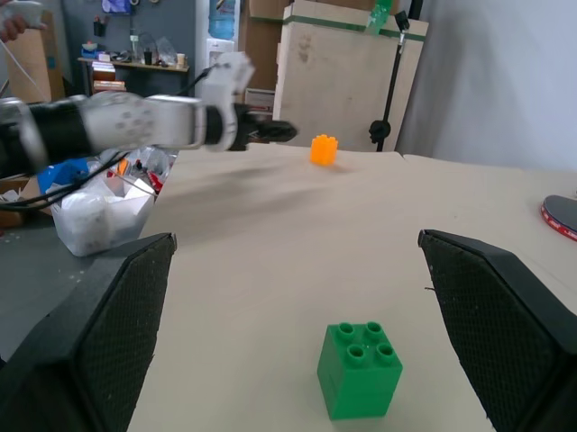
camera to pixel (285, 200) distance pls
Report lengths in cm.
43.1
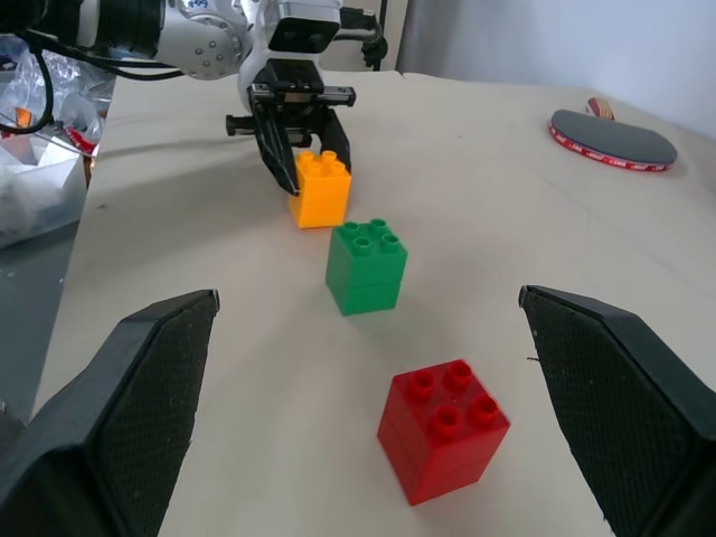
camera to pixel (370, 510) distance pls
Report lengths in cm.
15.6
